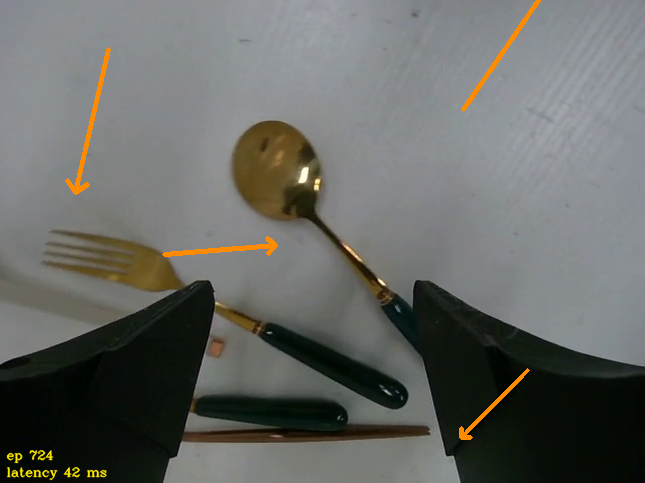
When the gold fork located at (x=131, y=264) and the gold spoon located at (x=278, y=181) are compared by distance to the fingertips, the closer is the gold spoon.
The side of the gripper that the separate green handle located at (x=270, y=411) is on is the left.
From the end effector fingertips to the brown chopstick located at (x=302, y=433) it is 11.4 cm.
